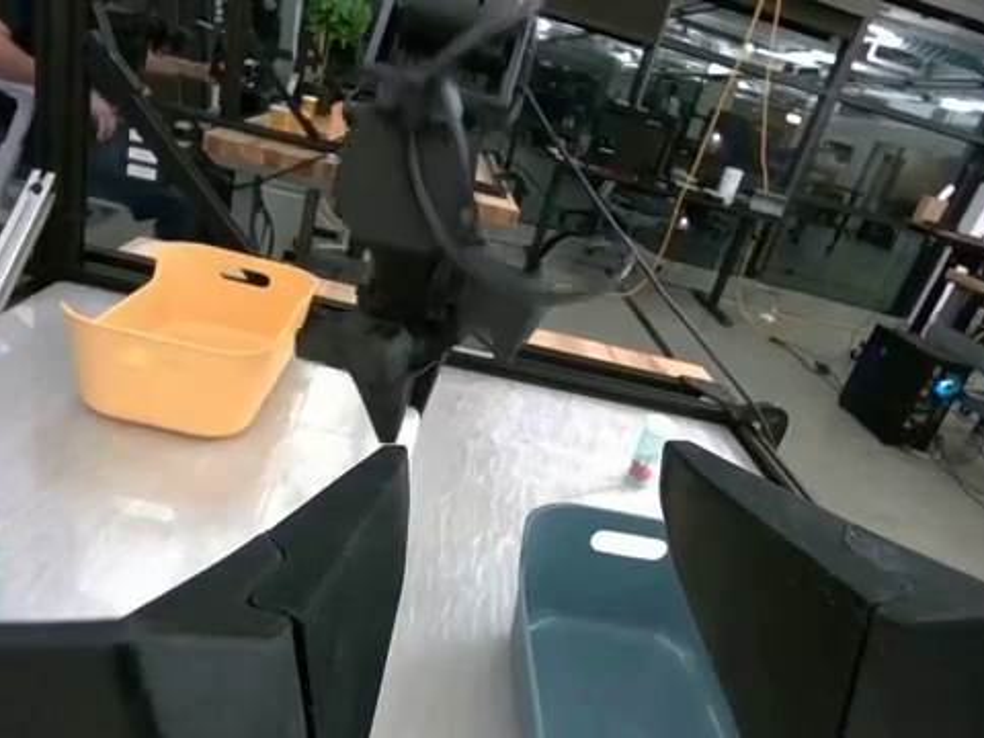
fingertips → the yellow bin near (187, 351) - 387 millimetres
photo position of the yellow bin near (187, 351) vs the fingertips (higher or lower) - higher
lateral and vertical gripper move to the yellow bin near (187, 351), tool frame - 206 millimetres left / 88 millimetres down
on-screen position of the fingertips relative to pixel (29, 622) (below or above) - above
